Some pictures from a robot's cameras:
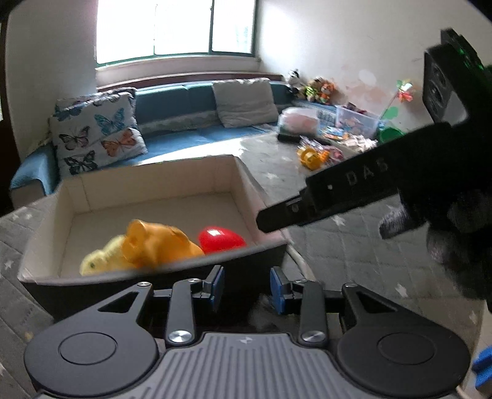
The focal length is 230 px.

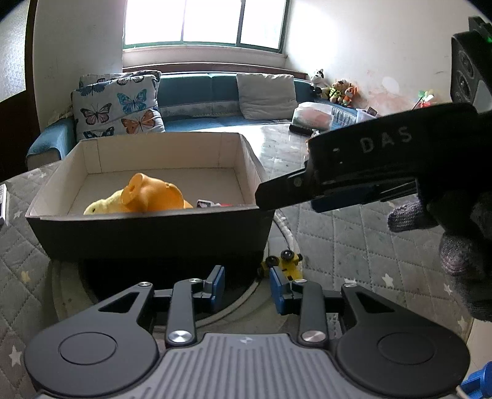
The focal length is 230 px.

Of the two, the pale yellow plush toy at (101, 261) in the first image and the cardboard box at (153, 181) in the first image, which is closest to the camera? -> The pale yellow plush toy is closer to the camera.
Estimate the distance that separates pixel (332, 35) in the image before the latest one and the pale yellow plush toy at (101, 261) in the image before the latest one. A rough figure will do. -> About 2613 mm apart.
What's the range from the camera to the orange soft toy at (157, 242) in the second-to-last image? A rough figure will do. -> 177 mm, roughly.
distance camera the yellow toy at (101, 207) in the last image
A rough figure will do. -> Somewhere near 205 mm.
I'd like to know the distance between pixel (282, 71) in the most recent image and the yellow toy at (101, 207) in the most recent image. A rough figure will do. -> I'd say 2768 mm.
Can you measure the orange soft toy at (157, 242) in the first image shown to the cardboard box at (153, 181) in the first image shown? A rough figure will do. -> 176 mm
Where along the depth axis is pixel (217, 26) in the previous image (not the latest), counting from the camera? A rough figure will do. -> The camera is 2111 mm from pixel (217, 26) in the previous image (not the latest).
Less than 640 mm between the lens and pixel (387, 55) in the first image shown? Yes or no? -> no
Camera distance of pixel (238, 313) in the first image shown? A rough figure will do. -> I'd say 219 mm.
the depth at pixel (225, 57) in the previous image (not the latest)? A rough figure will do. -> The camera is 2293 mm from pixel (225, 57) in the previous image (not the latest).
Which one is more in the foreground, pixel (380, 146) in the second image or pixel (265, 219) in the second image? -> Should be pixel (380, 146) in the second image.
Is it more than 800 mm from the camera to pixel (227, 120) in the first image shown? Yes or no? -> yes
